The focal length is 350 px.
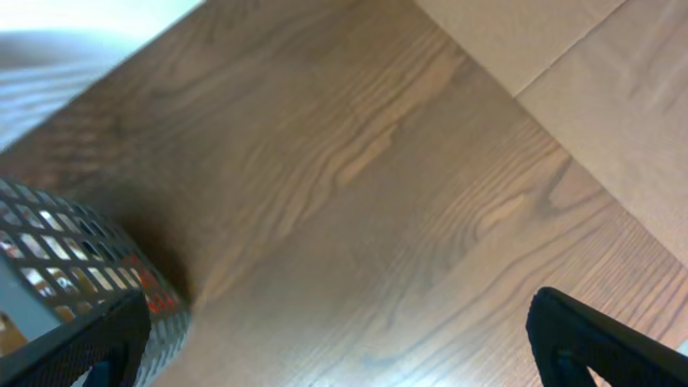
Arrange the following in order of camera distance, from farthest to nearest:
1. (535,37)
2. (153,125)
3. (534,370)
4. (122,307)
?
(153,125), (534,370), (535,37), (122,307)

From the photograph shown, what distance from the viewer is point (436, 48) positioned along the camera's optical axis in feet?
1.69

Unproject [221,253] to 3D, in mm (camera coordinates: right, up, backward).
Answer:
(-158, -82, -465)

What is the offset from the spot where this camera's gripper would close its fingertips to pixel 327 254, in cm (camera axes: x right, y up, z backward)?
(-1.8, -4.8, -37.1)

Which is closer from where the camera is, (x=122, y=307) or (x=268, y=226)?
(x=122, y=307)

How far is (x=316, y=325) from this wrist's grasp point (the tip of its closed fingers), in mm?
383

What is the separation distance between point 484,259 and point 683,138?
242mm

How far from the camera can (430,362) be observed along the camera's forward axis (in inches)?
17.54

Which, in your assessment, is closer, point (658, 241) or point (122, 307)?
point (122, 307)

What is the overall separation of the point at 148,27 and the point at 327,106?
0.28 metres

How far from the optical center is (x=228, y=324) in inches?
17.72

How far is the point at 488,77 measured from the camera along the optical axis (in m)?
0.51

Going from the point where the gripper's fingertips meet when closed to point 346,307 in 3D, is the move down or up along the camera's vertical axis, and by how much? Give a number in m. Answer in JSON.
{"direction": "down", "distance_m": 0.117}

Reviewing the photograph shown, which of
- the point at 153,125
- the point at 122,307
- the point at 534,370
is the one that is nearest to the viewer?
the point at 122,307

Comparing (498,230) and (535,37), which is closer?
(535,37)

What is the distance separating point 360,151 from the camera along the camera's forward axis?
489mm

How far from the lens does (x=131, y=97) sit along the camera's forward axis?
19.63 inches

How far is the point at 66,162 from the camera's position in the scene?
0.48 metres

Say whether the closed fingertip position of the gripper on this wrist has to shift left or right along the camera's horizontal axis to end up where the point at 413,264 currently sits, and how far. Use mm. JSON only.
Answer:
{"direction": "right", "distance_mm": 97}

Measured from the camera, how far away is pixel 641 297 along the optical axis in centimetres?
46.2

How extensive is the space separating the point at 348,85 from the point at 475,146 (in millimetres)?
201

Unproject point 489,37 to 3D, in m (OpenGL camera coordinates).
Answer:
(0.198, 0.206, -0.460)

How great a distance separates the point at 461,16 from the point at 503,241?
12.32 inches

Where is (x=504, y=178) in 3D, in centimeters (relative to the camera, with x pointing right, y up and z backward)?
(22.9, 1.8, -48.5)

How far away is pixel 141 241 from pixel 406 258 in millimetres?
357

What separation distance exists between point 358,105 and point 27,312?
0.41 metres

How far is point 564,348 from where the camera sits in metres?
0.08
